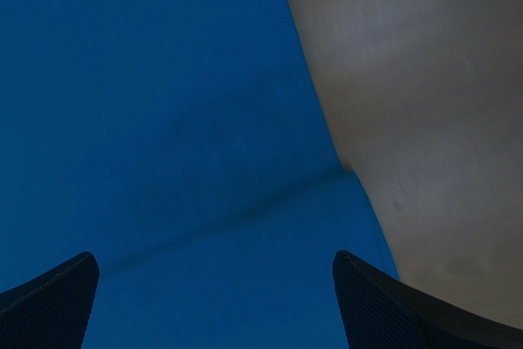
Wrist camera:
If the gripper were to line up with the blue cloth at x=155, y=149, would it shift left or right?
I'd say left.
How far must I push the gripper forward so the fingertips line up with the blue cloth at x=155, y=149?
Still 0.10 m.
